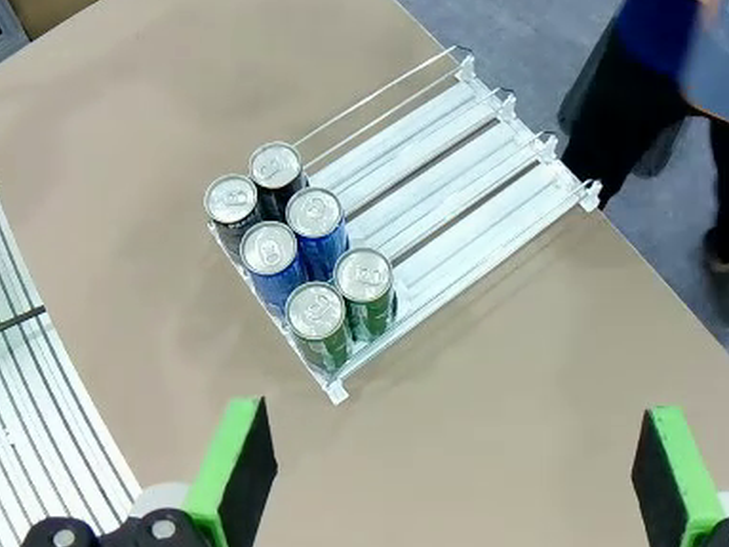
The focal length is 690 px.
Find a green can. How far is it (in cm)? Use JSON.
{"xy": [364, 273], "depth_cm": 59.5}
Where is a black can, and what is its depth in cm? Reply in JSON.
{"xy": [276, 172], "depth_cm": 64.8}
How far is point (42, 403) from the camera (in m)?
0.781
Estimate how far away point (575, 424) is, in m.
0.687
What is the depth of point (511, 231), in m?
0.769
